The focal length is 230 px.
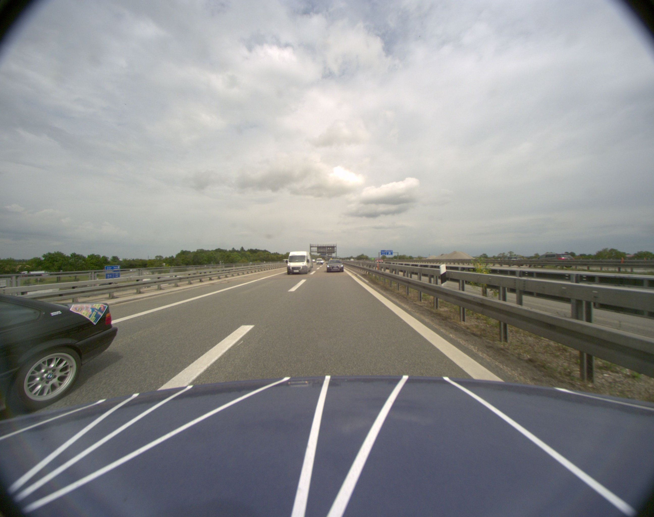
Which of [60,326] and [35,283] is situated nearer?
[60,326]

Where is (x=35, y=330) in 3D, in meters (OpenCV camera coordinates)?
(-3.28, 0.78, 2.58)

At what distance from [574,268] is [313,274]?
79.5 feet

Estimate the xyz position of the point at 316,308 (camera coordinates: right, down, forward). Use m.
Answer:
(-0.41, 1.58, 7.62)

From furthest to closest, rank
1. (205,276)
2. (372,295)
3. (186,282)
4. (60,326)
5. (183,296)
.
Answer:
(205,276) → (186,282) → (183,296) → (372,295) → (60,326)

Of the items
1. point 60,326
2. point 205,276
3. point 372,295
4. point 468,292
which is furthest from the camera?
point 205,276

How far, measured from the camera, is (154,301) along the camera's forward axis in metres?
9.94

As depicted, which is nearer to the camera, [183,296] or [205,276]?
[183,296]

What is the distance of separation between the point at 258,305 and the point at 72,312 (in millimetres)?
5404

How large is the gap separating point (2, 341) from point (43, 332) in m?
0.45

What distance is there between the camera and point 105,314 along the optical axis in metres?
3.30

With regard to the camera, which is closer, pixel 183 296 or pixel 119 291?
pixel 119 291

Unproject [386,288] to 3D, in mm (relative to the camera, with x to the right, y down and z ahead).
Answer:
(2879, 1345, 11283)

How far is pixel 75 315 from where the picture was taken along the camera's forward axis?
309 cm

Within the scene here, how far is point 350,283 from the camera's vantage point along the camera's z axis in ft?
43.7

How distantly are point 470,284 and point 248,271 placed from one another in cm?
2320

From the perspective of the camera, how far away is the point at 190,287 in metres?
13.9

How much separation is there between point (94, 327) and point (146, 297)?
903 cm

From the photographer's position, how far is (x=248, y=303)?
903 centimetres

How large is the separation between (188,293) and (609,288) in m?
14.9

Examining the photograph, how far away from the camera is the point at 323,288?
42.4 ft

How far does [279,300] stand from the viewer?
948cm

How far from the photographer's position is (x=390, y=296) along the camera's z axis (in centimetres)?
932
